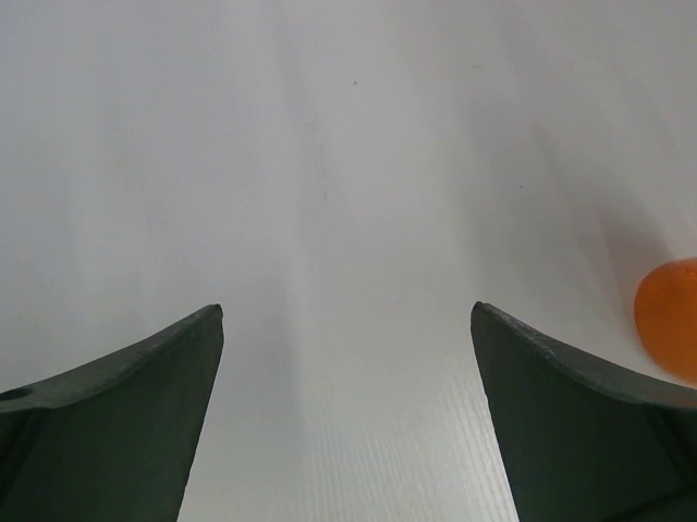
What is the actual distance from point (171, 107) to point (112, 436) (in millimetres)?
275

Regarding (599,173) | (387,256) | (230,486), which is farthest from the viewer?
(599,173)

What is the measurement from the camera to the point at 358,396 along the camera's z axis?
9.92 inches

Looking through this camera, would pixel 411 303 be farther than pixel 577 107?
No

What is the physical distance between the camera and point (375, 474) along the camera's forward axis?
0.239 meters

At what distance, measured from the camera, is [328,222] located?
0.286 meters

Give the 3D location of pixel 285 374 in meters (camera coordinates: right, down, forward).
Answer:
(-0.039, 0.065, 0.250)

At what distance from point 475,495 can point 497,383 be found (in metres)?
0.154

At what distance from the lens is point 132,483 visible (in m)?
0.089

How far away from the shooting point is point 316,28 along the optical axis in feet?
1.118

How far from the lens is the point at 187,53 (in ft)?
1.039

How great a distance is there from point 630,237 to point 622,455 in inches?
11.80

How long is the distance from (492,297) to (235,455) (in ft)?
0.610

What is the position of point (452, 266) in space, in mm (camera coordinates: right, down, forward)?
(68, 2, 287)

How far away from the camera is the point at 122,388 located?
0.085 meters

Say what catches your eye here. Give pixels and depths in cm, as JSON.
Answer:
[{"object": "orange cup", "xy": [670, 318], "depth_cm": 27.1}]

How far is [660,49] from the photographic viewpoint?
0.387 meters

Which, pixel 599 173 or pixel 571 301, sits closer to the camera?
pixel 571 301
